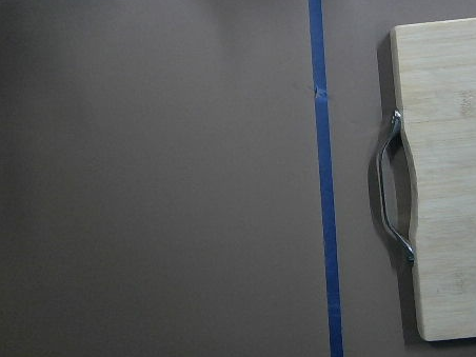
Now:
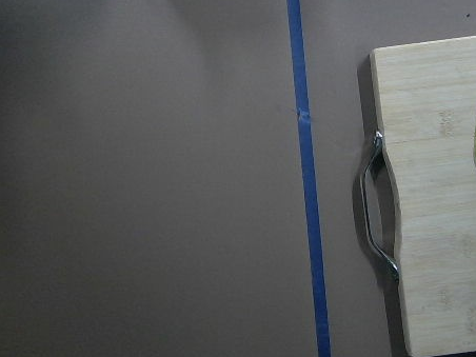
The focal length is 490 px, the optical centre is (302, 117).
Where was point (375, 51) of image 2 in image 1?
[396, 28]
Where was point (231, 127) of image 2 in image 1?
[246, 104]
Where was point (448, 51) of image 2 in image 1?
[470, 30]
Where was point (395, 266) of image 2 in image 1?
[410, 249]
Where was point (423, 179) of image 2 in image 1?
[442, 161]
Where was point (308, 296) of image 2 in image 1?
[320, 276]
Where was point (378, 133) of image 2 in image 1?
[397, 112]
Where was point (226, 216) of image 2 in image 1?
[240, 193]
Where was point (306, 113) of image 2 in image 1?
[324, 90]
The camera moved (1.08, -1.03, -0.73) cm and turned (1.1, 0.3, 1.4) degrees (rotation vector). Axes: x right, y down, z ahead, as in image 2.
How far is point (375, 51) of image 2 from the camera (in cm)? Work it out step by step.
In image 1: (396, 28)
Lens distortion: small
With the camera's turn undone = (396, 28) rotated by (-1.1, -0.3, -1.4) degrees = (391, 36)
Shift in x = 391 - 375 = 16 px
Pixels from centre = 391 - 302 = 89 px
Depth = (focal length * move right - pixels from centre * move ahead) / shift = (490 * 1.08 - 89 * (-0.73)) / 16 = (529.2 - (-64.97)) / 16 = 594.17 / 16 = 37.1 cm
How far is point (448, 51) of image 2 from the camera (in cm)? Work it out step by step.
In image 1: (470, 30)
Lens distortion: small
With the camera's turn undone = (470, 30) rotated by (-1.1, -0.3, -1.4) degrees = (465, 36)
Shift in x = 465 - 448 = 17 px
Pixels from centre = 465 - 302 = 163 px
Depth = (focal length * move right - pixels from centre * move ahead) / shift = (490 * 1.08 - 163 * (-0.73)) / 17 = (529.2 - (-118.99)) / 17 = 648.19 / 17 = 38.1 cm
